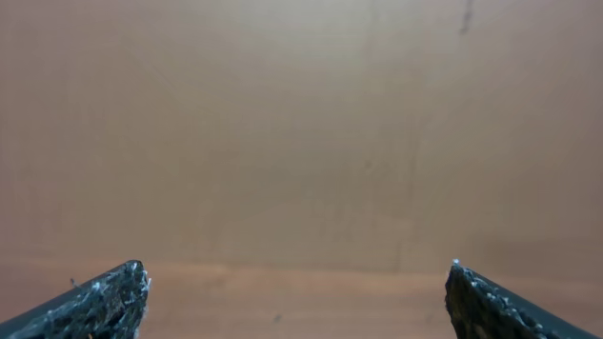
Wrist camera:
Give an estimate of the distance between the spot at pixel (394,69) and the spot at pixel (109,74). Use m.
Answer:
0.539
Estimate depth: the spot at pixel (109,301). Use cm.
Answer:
7.7
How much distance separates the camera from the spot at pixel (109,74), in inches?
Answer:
22.1
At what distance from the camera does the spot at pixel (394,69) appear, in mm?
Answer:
609
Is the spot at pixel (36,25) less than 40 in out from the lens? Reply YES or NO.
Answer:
YES
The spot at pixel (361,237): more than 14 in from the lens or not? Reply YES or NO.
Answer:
YES
